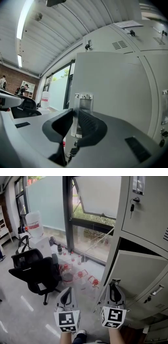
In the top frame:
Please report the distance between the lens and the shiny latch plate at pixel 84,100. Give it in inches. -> The shiny latch plate at pixel 84,100 has a depth from the camera of 4.8 in.
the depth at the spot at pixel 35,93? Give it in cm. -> From the lens, the spot at pixel 35,93 is about 263.5 cm away.
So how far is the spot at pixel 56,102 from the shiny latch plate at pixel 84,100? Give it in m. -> Measured in 3D, the distance from the spot at pixel 56,102 to the shiny latch plate at pixel 84,100 is 1.905 m.
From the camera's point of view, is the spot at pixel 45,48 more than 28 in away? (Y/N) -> Y
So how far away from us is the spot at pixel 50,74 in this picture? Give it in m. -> The spot at pixel 50,74 appears at a camera distance of 2.681 m.
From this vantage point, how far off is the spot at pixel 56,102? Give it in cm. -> The camera sees the spot at pixel 56,102 at a depth of 159.6 cm.
